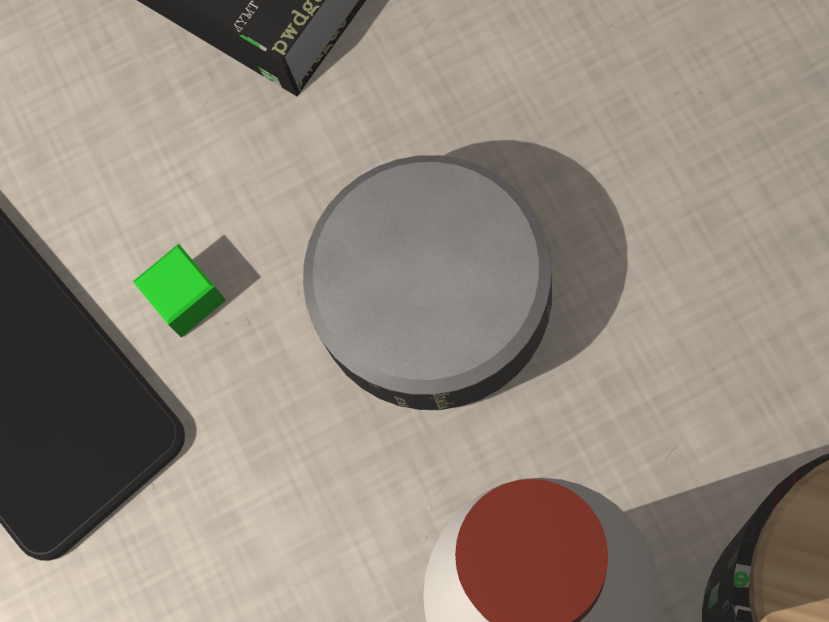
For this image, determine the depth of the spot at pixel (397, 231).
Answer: approx. 53.5 centimeters
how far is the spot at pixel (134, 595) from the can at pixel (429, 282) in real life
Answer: approx. 15.1 centimeters
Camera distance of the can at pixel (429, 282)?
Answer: approx. 52.9 centimeters
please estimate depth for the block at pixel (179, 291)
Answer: approx. 55.2 centimeters
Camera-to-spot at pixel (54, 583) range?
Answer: approx. 55.1 centimeters
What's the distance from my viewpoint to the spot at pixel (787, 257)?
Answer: approx. 55.5 centimeters
